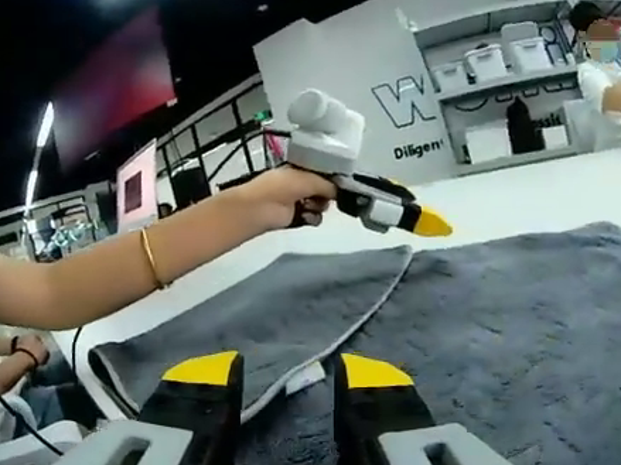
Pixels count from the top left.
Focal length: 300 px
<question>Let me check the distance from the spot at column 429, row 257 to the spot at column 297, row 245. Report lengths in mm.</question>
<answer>368mm</answer>
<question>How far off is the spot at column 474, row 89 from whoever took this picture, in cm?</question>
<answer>174.5cm</answer>
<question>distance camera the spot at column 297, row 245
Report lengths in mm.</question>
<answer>662mm</answer>
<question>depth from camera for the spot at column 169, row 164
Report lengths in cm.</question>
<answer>506.6cm</answer>
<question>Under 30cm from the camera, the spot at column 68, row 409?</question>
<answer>no</answer>
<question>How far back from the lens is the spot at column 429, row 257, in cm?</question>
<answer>33.6cm</answer>
